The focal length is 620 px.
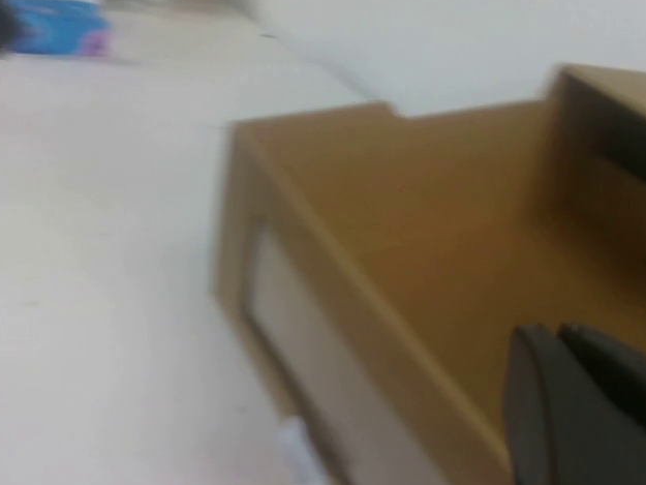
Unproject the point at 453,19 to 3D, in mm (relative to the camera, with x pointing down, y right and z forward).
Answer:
(-315, 183, 893)

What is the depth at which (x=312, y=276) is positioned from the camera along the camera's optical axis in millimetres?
287

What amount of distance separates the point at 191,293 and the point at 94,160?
25.3 cm

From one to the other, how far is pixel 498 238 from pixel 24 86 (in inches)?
26.38

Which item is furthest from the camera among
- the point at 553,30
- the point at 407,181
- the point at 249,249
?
the point at 553,30

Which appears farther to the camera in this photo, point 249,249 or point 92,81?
point 92,81

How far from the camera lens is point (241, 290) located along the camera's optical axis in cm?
36.1

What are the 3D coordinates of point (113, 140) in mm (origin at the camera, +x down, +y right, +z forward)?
(-129, -263, 785)

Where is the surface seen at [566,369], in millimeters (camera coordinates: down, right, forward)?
(19, 36, 94)

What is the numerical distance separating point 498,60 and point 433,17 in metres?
0.146

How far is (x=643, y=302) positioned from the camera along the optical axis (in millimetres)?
475

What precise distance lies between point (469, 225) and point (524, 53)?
399 millimetres

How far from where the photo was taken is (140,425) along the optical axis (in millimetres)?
447

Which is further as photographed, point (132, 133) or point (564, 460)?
point (132, 133)

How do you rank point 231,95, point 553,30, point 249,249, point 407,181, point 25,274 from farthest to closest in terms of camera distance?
point 231,95 > point 553,30 > point 25,274 > point 407,181 > point 249,249

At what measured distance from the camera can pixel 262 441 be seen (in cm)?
46.8

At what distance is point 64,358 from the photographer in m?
0.479

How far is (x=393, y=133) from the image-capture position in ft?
1.288

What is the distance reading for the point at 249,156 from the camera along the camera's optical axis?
322 mm

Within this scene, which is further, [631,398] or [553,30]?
[553,30]

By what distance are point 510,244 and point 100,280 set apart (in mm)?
356

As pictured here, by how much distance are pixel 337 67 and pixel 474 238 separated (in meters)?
0.721

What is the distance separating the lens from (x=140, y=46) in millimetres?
1091
